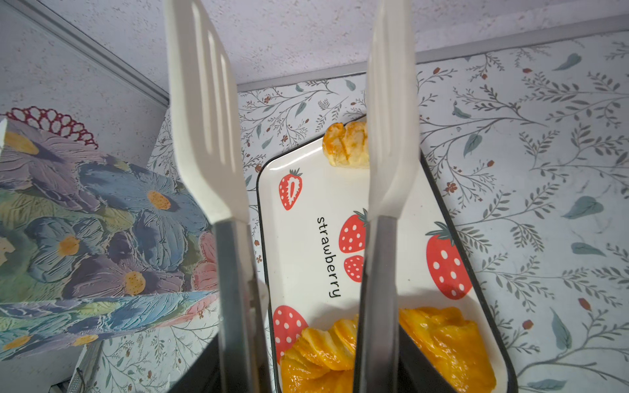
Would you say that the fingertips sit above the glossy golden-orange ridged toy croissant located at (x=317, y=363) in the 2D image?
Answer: yes
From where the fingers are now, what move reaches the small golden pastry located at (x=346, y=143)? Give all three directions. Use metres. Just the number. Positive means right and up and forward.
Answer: [0.050, 0.005, 0.240]
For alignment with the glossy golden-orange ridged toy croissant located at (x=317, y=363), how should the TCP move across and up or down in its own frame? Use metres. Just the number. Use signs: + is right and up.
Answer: [0.008, -0.197]
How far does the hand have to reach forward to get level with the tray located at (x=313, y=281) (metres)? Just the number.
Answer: 0.168
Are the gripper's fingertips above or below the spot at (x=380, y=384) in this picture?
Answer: above
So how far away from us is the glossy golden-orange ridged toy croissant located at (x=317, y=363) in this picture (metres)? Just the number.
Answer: 0.256
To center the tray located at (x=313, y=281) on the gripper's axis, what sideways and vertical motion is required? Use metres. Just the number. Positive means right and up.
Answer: [0.004, -0.166]
